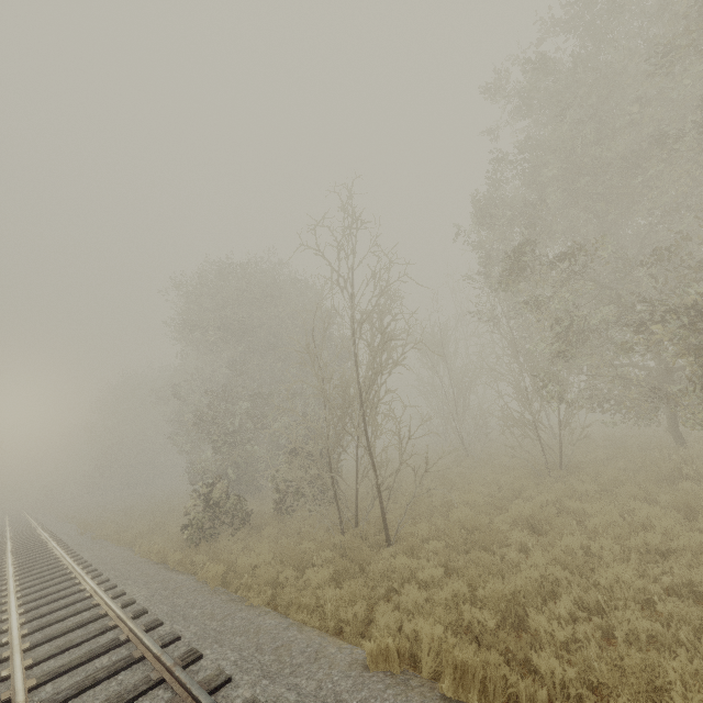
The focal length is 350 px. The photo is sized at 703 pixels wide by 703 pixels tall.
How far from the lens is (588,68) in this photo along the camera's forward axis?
1134cm

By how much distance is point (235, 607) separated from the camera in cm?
725

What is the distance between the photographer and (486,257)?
1424 centimetres

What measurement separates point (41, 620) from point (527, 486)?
1374 centimetres

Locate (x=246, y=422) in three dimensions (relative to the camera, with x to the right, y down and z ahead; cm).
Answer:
(-664, 448, 2225)

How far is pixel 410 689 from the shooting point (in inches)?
167

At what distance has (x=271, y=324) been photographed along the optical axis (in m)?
23.2

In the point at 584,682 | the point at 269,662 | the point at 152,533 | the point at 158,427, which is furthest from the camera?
the point at 158,427

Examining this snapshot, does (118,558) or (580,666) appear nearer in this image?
(580,666)

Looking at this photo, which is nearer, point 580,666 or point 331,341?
point 580,666

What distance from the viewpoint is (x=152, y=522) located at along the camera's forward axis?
19.7m

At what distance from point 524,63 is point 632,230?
26.3ft

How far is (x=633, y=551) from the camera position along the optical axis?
6516 mm

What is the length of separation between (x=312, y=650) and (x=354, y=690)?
3.92ft

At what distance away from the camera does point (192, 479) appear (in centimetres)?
2583

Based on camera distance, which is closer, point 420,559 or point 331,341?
point 420,559

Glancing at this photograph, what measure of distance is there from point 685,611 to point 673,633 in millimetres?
374

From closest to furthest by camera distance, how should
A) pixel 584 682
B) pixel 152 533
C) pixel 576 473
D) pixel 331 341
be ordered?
1. pixel 584 682
2. pixel 576 473
3. pixel 152 533
4. pixel 331 341

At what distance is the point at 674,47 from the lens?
8.20 metres

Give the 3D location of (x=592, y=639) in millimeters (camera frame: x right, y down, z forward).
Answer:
(3250, 3887, 4738)

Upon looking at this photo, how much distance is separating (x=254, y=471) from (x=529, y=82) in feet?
74.8

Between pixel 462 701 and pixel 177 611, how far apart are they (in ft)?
20.4

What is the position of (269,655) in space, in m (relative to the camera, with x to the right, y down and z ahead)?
(-1.26, 4.67, 5.41)
